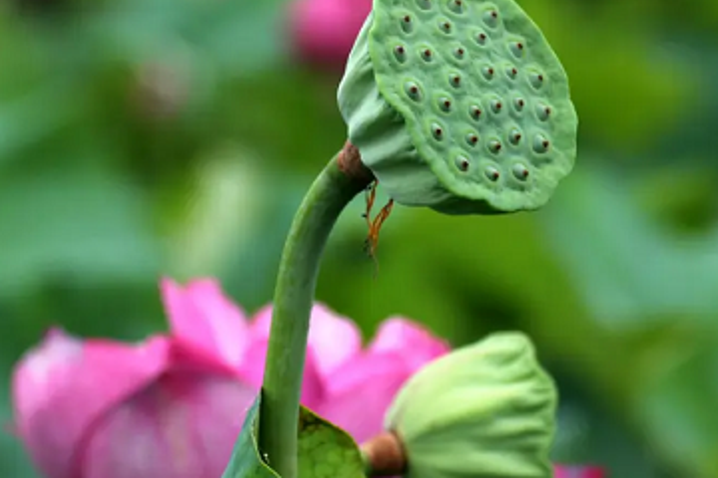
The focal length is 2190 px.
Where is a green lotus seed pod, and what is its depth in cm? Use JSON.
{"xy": [457, 96], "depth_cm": 70.4}
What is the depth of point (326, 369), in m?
0.857
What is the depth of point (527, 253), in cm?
208.8
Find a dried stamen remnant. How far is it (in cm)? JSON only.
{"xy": [375, 222], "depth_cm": 74.9}
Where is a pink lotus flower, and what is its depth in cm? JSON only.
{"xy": [330, 16], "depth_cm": 292.6}
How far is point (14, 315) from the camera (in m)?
1.800
